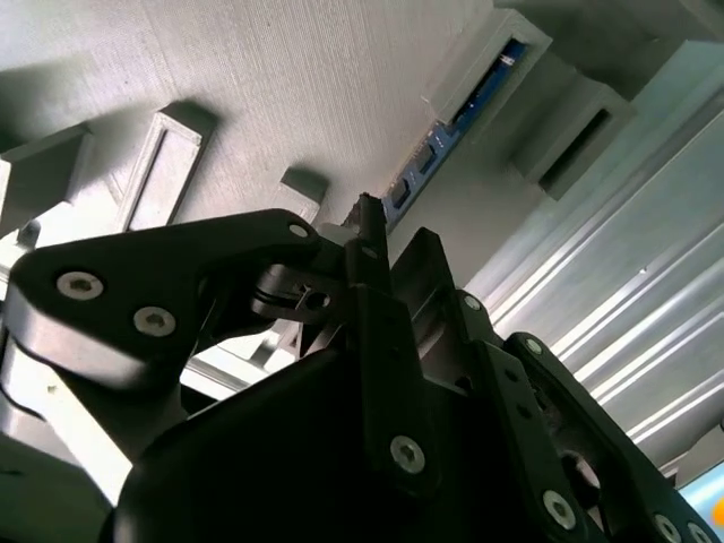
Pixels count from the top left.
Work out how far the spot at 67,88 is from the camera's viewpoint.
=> 15.9 cm
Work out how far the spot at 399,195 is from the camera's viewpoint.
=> 15.7 cm
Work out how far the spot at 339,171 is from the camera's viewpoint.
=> 17.0 cm
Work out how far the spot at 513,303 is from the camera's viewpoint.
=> 20.7 cm
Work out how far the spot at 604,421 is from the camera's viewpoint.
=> 10.4 cm
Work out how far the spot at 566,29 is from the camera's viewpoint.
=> 14.3 cm
